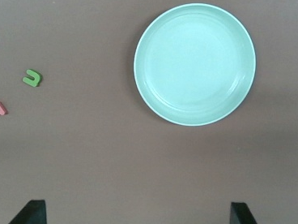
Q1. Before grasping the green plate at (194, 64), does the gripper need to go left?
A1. No.

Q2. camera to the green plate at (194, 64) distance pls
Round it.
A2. 21 inches.

